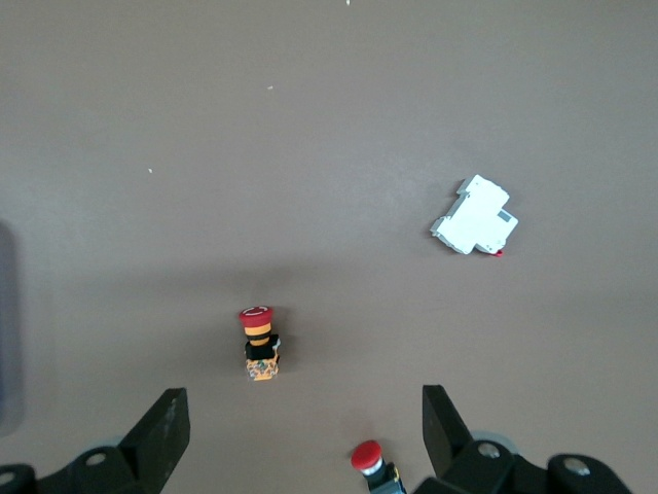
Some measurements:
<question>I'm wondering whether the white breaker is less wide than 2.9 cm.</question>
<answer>No.</answer>
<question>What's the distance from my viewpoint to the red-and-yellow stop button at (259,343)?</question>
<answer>43.9 cm.</answer>
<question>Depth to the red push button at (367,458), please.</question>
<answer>44.6 cm.</answer>
